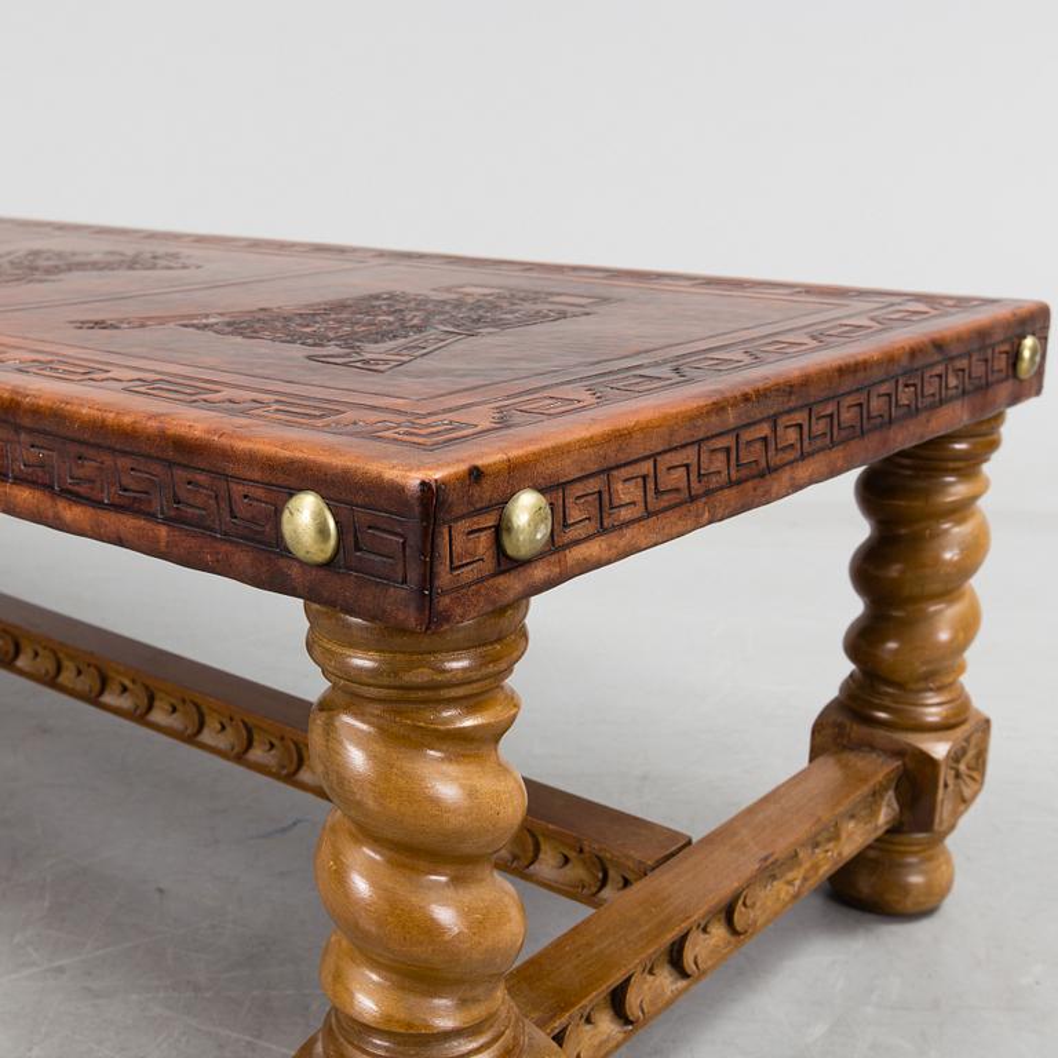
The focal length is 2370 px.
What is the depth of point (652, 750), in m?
2.087
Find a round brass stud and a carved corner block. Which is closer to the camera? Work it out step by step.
Round brass stud: pixel (309, 528), depth ~ 117.9 cm
Carved corner block: pixel (923, 763), depth ~ 171.6 cm
Depths: 117.9 < 171.6
Closer to the camera: round brass stud
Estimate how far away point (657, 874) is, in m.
1.560
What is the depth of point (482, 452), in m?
1.176
